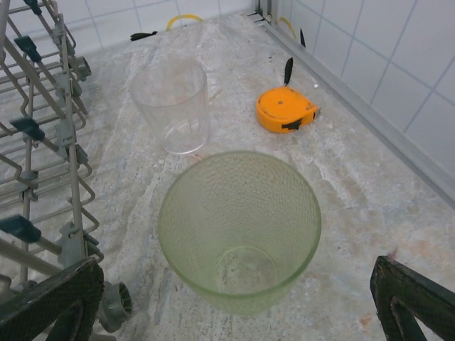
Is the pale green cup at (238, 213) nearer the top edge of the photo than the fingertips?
yes

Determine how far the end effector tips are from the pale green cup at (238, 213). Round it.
11 cm

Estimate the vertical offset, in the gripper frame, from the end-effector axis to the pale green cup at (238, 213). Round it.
down 4 cm

